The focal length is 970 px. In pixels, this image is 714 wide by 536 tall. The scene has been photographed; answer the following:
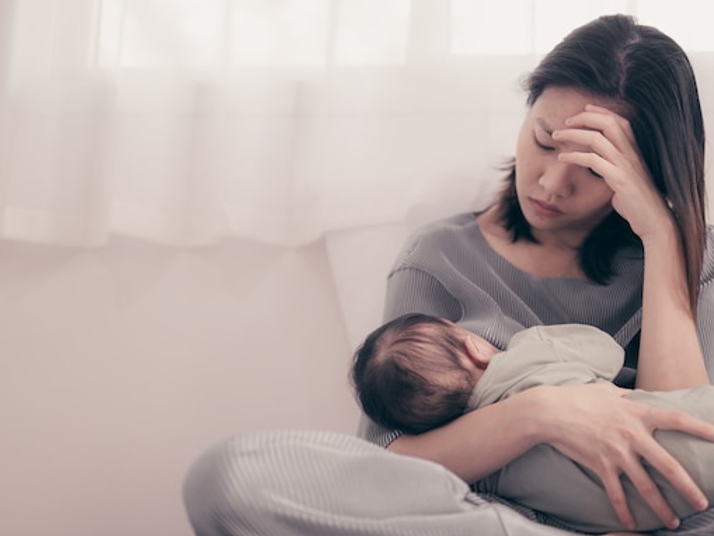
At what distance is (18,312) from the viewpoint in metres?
1.75

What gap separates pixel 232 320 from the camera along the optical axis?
1746 millimetres

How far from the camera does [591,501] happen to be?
111 cm

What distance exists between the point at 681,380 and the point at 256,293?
2.51ft

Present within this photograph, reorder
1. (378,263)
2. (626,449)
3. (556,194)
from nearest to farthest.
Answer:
(626,449), (556,194), (378,263)

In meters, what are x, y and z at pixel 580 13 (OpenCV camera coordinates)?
(0.40, -0.45, 1.71)

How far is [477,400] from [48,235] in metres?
0.87

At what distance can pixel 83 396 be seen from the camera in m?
1.73

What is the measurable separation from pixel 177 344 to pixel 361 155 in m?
0.47

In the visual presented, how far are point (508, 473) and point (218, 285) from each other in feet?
2.44

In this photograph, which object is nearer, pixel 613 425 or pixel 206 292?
pixel 613 425

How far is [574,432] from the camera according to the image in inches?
43.6

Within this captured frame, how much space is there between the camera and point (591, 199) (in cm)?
142

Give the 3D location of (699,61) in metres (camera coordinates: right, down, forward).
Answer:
(0.60, -0.36, 1.70)

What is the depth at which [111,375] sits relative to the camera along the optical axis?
1.74m

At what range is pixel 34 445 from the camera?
5.65 ft

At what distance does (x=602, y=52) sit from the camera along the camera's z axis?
55.4 inches

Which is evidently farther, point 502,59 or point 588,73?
point 502,59

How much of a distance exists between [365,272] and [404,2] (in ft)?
1.60

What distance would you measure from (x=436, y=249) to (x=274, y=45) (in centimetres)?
51

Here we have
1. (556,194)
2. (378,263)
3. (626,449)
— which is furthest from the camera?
(378,263)

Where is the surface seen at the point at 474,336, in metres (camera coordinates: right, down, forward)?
(0.16, 0.09, 1.30)

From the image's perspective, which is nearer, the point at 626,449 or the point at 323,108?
the point at 626,449
